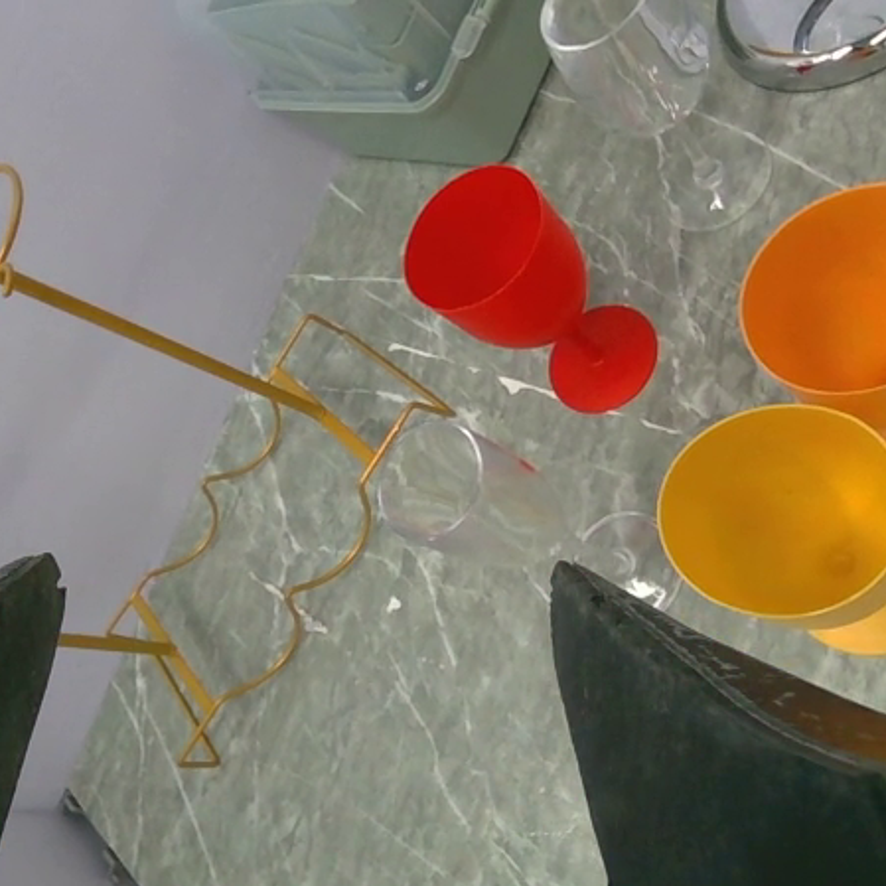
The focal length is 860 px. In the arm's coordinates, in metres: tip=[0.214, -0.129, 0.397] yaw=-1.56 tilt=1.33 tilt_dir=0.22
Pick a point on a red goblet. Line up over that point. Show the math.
Red goblet: at (492, 261)
Where the gripper would land: (823, 731)
Gap right in the picture ~ -0.102 m
Gap up in the picture ~ 0.256 m
Picture right, in the arm's axes = (cos(yaw), sin(yaw)) = (cos(-1.56), sin(-1.56)) = (0.011, -1.000)
Picture up, in the arm's axes = (-sin(yaw), cos(yaw)) = (1.000, 0.011)
Move = gap right * picture right + gap up * picture up = -0.102 * (0.011, -1.000) + 0.256 * (1.000, 0.011) = (0.255, 0.105) m
New position = tip + move = (0.214, -0.129) + (0.255, 0.105) = (0.469, -0.024) m
Distance to move = sqrt(0.255**2 + 0.105**2) = 0.276 m
Lined up already (within 0.02 m)? 0.276 >= 0.02, so no
